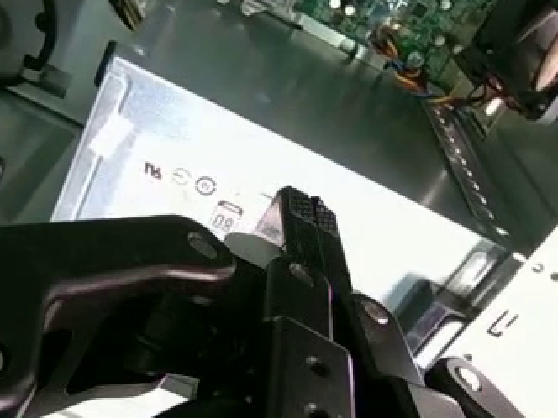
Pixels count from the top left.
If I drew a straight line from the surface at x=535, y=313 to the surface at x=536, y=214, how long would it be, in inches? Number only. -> 1.6
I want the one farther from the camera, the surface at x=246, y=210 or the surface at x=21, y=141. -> surface at x=21, y=141
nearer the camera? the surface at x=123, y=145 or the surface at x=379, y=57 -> surface at x=123, y=145
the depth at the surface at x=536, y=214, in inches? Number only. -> 9.4
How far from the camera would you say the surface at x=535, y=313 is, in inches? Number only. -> 8.5
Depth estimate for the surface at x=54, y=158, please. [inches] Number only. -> 12.8
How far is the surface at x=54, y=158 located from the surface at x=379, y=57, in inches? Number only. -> 6.5
